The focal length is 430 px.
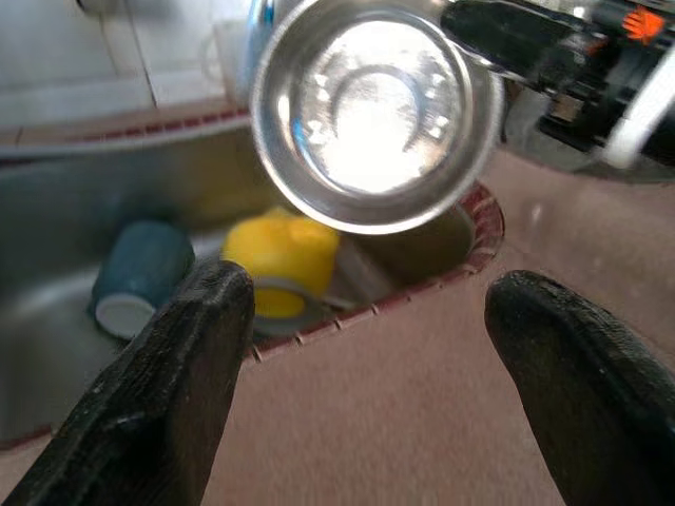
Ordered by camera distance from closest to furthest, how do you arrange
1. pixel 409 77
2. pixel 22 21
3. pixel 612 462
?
pixel 612 462, pixel 409 77, pixel 22 21

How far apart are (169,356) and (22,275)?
0.442m

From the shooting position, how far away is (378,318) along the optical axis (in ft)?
0.644

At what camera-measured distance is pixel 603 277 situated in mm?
216

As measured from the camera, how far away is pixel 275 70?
249 mm

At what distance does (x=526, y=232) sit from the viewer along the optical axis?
0.252m

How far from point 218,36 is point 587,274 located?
415 mm

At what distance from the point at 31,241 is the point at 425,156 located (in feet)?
1.241

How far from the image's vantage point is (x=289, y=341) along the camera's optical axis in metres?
0.187

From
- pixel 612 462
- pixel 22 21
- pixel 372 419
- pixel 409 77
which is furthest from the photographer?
pixel 22 21

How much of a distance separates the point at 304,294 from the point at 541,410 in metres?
0.304

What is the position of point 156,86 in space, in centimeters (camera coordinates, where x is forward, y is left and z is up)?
(47.2, 20.6, 18.3)

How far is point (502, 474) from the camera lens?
138mm

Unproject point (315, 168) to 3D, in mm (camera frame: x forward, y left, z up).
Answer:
(274, 17, 53)

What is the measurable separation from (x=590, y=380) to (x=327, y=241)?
30.9 cm

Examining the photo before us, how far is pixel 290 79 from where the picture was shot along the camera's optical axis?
10.13 inches

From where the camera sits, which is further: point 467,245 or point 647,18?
point 467,245

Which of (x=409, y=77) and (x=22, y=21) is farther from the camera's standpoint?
(x=22, y=21)

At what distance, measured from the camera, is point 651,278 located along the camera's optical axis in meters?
0.214

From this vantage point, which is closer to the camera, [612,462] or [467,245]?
[612,462]

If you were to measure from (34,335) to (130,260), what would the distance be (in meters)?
0.125

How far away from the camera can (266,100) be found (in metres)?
0.255

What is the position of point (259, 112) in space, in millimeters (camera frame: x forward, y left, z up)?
(254, 49, 83)
